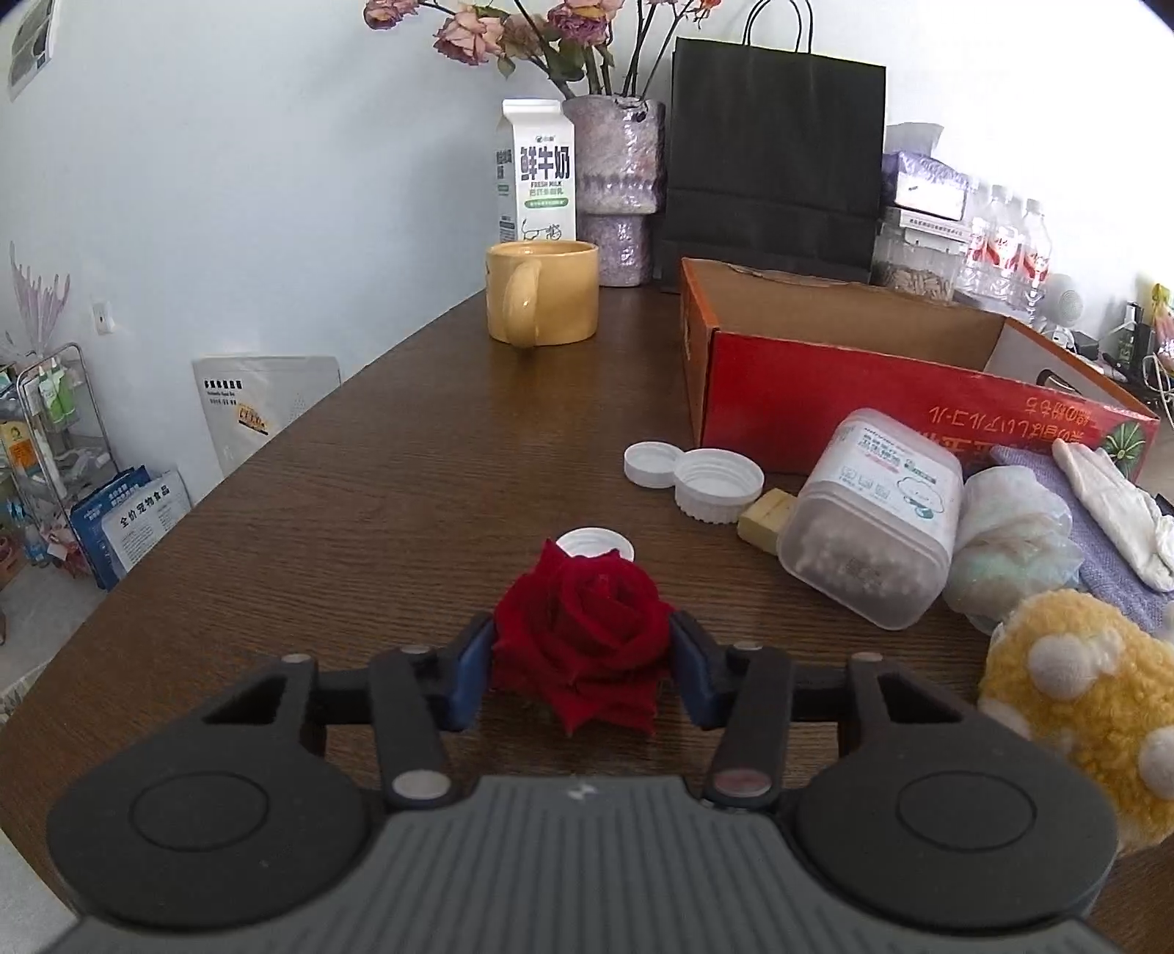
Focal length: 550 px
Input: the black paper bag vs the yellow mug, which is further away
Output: The black paper bag
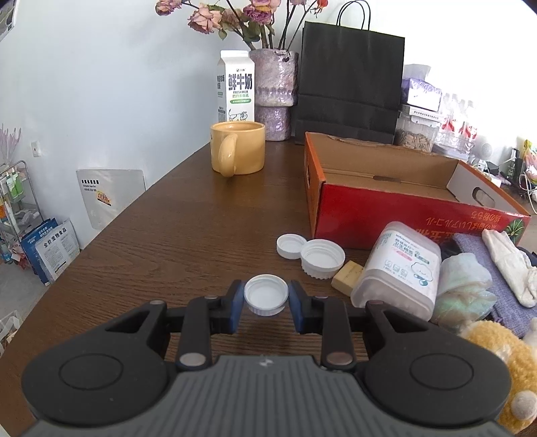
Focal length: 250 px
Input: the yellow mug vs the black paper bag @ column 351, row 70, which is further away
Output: The black paper bag
